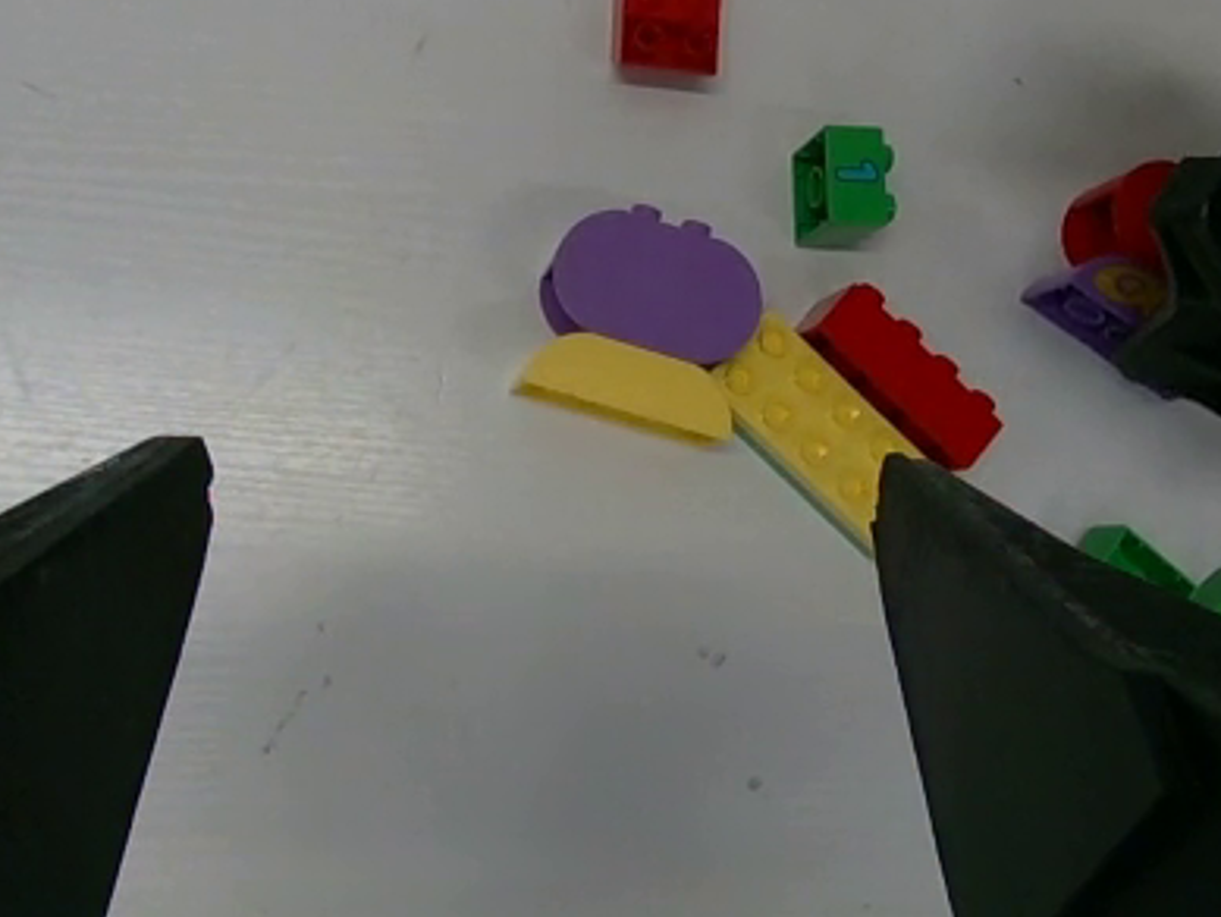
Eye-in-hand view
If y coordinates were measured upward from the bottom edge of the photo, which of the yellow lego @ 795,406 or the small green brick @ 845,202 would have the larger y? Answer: The small green brick.
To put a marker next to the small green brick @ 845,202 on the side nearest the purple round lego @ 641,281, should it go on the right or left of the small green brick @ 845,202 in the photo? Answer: Left.
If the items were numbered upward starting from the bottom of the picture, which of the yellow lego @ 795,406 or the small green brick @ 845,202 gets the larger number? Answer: The small green brick.
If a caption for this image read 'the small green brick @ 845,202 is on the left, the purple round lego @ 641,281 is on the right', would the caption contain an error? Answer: Yes.
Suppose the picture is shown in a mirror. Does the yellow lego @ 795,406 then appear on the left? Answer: Yes.
